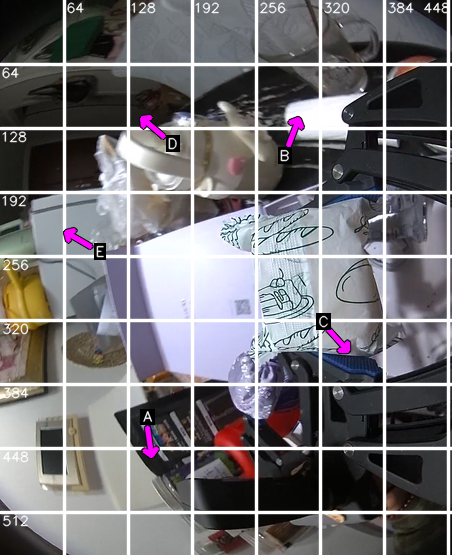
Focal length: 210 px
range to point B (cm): 18.3
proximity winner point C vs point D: point C
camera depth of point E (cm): 60.9
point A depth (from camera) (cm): 24.5
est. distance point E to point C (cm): 90.4
